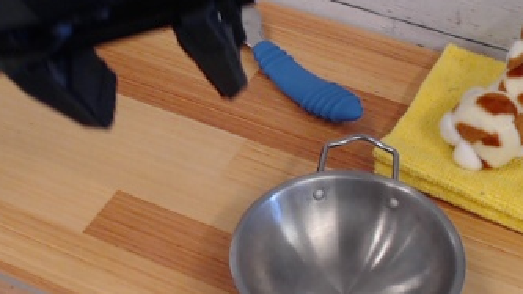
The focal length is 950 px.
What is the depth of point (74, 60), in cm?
34.7
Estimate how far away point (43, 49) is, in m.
0.327
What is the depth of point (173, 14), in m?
0.315
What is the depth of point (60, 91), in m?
0.336
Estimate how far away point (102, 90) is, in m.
0.362
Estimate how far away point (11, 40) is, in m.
0.323
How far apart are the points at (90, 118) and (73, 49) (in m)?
0.034
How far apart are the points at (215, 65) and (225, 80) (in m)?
0.011
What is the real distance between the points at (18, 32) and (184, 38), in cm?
5.9
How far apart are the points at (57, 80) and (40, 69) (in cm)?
0.9
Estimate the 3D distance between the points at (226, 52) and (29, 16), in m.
0.065
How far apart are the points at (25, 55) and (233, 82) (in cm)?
7.1
